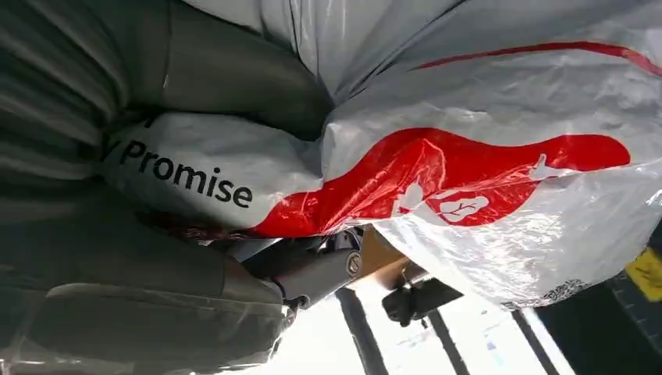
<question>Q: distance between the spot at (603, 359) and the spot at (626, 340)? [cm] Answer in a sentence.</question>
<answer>It comes to 1.9 cm.</answer>
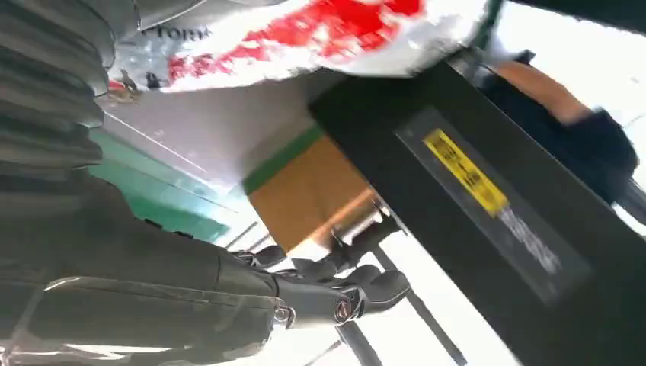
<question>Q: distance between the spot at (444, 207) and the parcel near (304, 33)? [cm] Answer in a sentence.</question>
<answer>It comes to 21.7 cm.</answer>
